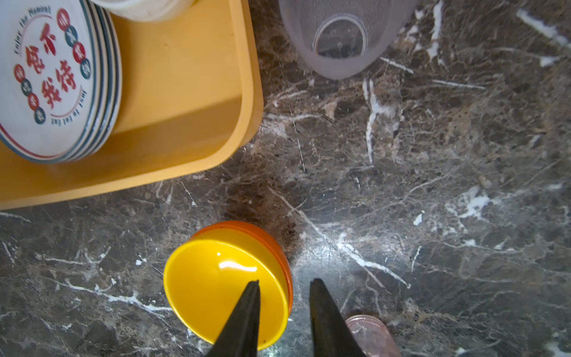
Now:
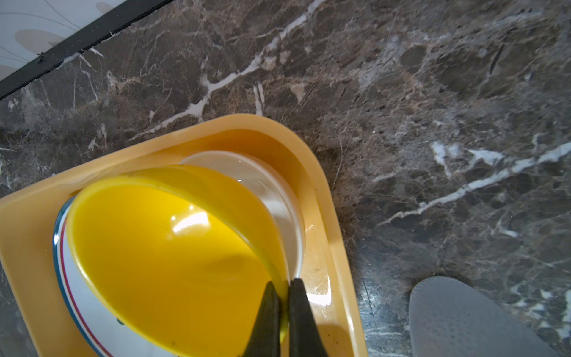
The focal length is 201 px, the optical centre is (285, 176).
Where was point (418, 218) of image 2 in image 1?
out of view
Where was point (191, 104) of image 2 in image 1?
out of view
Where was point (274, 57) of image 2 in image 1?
out of view
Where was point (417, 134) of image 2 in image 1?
out of view
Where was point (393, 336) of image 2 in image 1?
[300, 95]
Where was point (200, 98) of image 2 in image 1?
out of view
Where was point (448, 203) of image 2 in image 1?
out of view
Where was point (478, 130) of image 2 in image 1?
out of view
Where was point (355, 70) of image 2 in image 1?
out of view
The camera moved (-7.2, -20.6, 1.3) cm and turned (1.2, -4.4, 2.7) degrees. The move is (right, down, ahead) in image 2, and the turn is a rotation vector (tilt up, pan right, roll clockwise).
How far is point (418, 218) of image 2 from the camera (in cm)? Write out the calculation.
Match in image 1: out of view, so can't triangulate
Depth by eye ≈ 16.0 cm
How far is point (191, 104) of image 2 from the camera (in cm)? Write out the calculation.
Match in image 1: out of view, so can't triangulate
Depth by eye ≈ 20.0 cm
